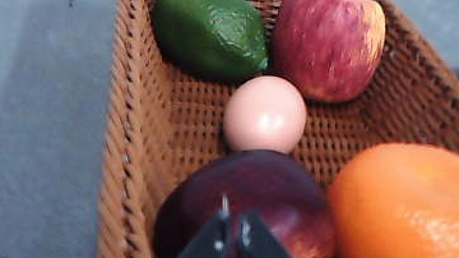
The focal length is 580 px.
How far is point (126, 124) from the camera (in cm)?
23.6
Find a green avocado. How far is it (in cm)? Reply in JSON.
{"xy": [209, 27], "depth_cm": 34.9}
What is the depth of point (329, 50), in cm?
34.3
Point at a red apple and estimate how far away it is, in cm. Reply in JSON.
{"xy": [327, 44], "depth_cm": 34.2}
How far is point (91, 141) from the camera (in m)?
0.318
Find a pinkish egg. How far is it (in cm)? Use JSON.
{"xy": [264, 114], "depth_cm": 29.2}
